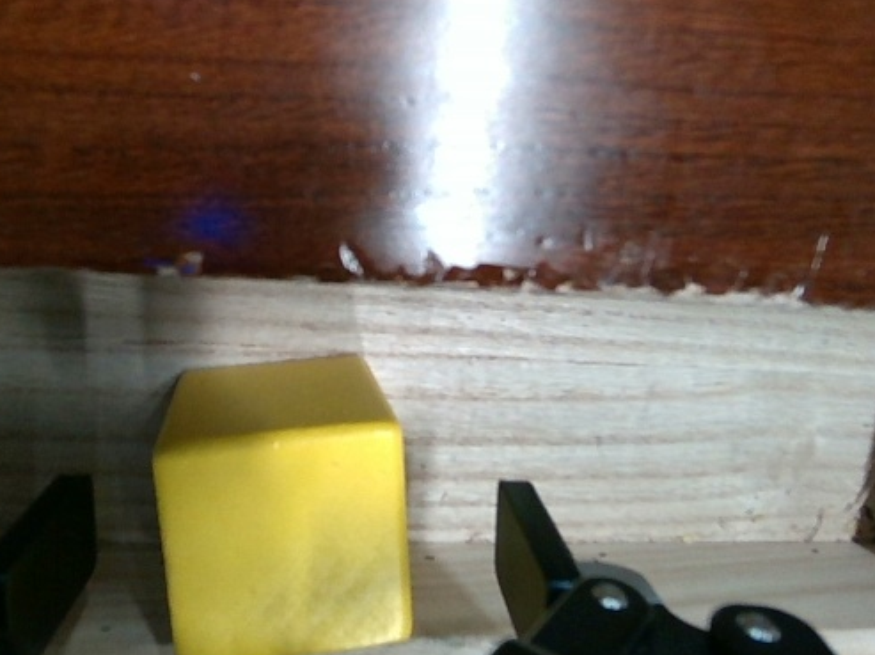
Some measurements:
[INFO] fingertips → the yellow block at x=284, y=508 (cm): 3.0
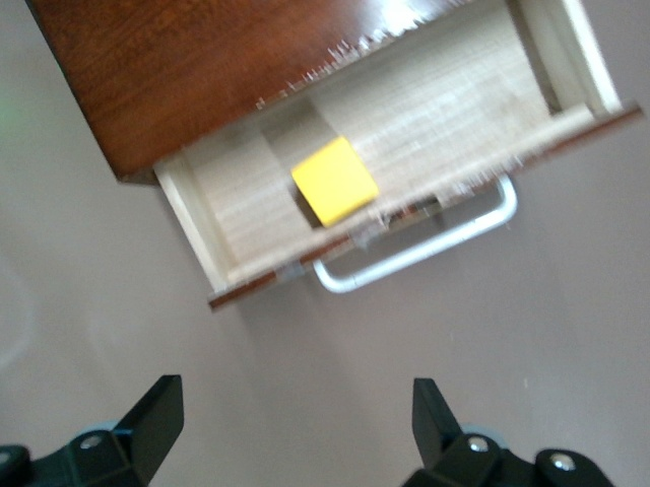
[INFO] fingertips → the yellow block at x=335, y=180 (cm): 16.6
